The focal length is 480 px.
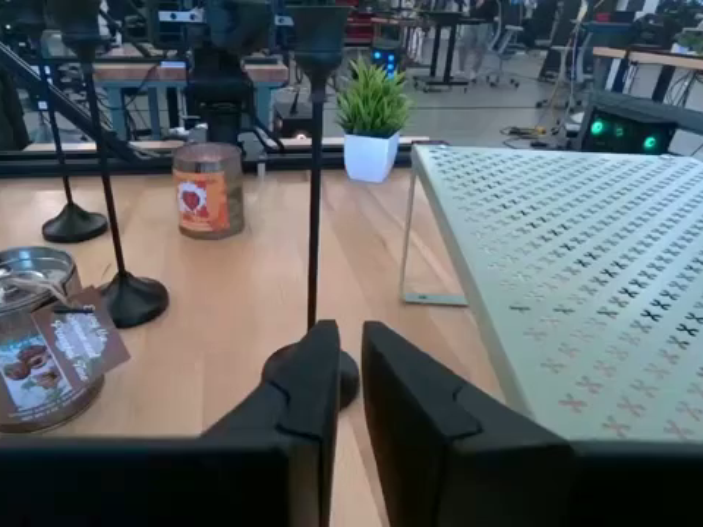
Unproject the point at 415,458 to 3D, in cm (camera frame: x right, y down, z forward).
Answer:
(1.0, 3.0, 7.4)

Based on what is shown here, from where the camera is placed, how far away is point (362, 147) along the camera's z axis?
679 mm

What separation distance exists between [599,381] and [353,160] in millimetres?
582

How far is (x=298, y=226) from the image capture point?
55.6cm

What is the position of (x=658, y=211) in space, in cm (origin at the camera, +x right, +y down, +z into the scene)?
(17.0, -2.9, 27.9)

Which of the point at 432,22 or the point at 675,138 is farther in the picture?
the point at 432,22

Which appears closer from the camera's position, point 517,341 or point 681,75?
point 517,341

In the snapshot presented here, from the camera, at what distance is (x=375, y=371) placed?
0.306 feet

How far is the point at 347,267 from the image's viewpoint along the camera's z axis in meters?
0.479

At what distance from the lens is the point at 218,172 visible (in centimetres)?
48.2

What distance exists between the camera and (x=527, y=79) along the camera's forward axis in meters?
5.379

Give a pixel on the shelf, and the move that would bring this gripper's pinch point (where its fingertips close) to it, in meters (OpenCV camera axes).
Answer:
(605, 278), offset (0.103, -0.012, 0.095)

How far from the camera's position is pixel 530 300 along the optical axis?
0.186 m

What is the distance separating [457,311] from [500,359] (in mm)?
267

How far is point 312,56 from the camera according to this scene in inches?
8.77

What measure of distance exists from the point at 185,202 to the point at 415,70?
5.952 m

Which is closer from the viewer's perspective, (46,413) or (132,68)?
(46,413)

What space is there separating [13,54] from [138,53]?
145.5 cm
